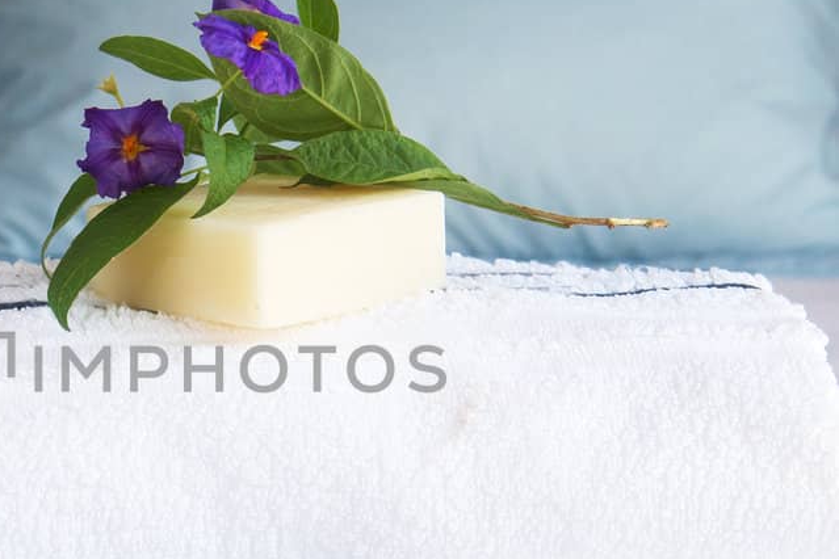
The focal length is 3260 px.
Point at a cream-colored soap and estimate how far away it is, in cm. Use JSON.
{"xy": [282, 256], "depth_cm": 87.7}
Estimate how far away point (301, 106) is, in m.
0.937
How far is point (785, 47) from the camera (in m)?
1.845
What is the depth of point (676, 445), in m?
0.883
